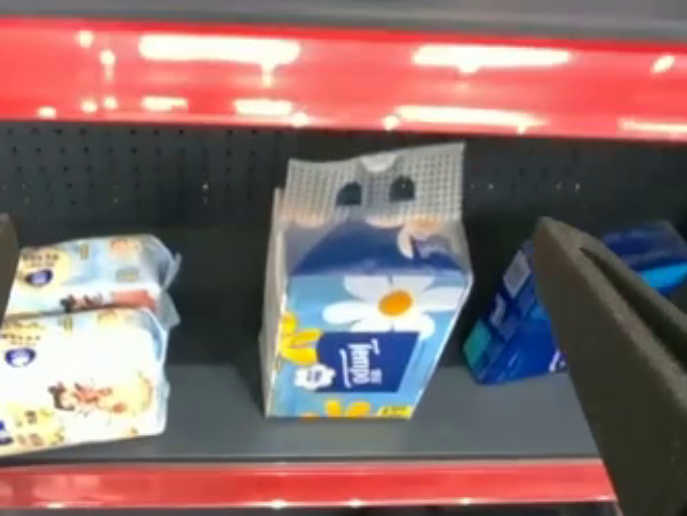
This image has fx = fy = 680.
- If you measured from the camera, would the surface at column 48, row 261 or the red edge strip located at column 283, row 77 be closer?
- the red edge strip located at column 283, row 77
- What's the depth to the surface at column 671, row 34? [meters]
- approx. 0.315 m
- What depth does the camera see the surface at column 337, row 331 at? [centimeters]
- approx. 51.9 cm
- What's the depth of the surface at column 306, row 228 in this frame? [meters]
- approx. 0.494 m
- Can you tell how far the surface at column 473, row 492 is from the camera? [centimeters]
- approx. 64.2 cm
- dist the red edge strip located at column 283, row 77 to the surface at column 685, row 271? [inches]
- approx. 18.4 in
